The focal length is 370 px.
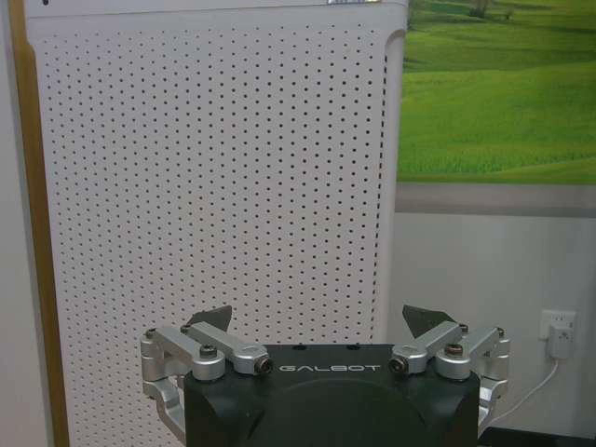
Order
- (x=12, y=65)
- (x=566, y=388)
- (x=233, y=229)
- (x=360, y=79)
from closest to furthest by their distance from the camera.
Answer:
(x=360, y=79), (x=233, y=229), (x=12, y=65), (x=566, y=388)

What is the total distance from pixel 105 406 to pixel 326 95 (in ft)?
2.037

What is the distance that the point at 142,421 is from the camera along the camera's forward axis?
616mm

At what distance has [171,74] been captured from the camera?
0.513m

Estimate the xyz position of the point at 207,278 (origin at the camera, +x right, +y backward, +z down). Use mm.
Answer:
(-140, -557, 75)

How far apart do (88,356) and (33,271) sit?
191 mm

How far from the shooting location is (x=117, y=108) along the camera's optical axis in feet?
1.750

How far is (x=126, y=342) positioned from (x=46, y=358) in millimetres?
223

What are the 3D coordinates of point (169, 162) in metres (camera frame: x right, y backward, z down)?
(-0.190, -0.535, -0.098)

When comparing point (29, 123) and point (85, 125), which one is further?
point (29, 123)

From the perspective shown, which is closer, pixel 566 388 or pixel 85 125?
pixel 85 125

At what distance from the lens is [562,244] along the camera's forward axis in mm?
964

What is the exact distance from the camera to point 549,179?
94.3cm

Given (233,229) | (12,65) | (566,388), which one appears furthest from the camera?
(566,388)

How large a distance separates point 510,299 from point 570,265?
0.567 feet

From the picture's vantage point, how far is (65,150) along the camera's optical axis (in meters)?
0.557

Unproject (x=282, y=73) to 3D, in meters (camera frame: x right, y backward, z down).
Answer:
(-0.023, -0.492, -0.211)

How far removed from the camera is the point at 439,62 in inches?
37.06

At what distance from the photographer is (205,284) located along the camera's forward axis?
559 millimetres

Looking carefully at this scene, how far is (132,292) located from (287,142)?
0.341 metres

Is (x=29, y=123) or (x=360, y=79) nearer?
(x=360, y=79)

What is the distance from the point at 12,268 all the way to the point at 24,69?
348 mm

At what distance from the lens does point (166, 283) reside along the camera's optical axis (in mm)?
568
